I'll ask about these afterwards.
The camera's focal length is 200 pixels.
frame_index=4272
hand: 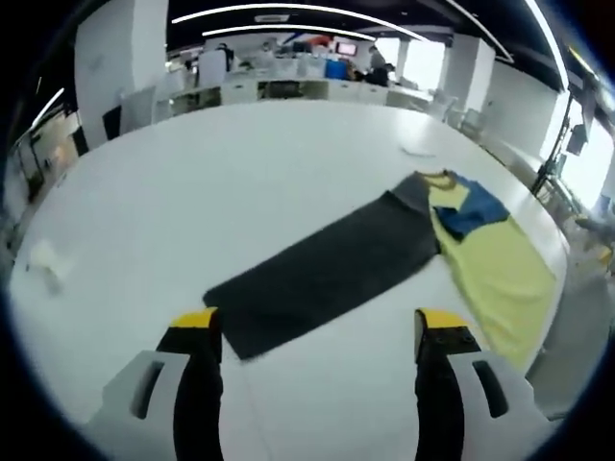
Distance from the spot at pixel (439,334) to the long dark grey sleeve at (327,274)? ~16.4 centimeters
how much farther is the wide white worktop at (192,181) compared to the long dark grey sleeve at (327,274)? ~10.6 centimeters
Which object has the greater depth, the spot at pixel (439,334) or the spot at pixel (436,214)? The spot at pixel (436,214)
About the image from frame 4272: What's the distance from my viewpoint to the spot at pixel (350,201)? ~32.7 centimeters
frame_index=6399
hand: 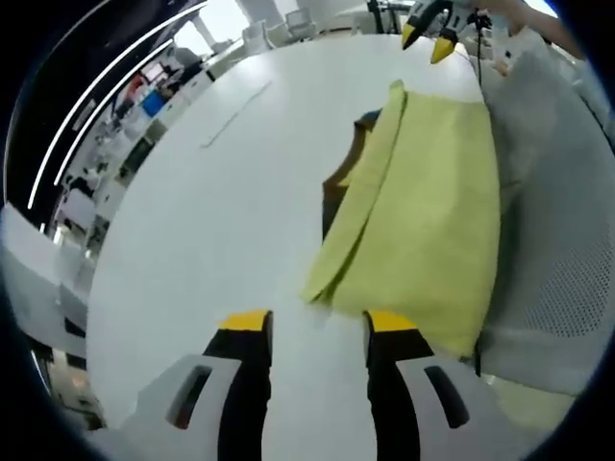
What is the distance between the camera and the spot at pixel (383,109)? ~26.7 centimeters
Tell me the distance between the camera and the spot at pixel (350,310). ~17.9 centimeters
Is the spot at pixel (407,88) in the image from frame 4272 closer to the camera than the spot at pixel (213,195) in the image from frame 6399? No
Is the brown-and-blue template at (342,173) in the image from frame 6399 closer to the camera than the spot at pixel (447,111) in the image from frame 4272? Yes
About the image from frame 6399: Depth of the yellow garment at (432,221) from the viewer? ~17.7 centimeters
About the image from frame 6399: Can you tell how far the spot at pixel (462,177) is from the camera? ~18.1 centimeters
